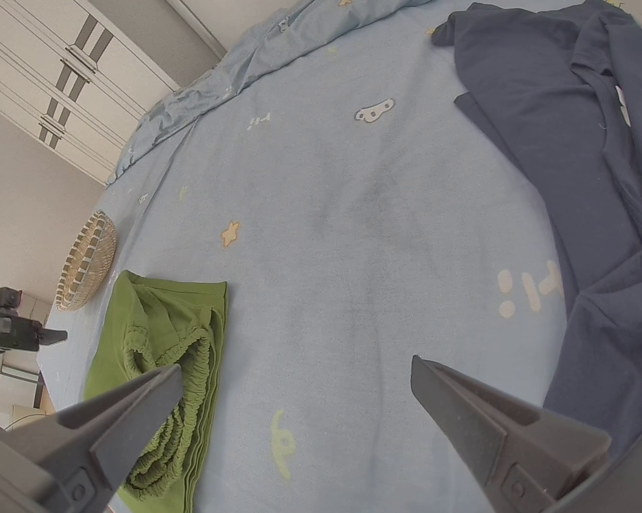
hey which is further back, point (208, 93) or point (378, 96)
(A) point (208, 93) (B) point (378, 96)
(A)

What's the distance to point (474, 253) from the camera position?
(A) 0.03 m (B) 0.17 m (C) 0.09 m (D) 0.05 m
(B)

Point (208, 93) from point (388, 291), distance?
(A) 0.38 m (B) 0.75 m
(B)

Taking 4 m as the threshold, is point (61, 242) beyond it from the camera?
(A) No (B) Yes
(A)

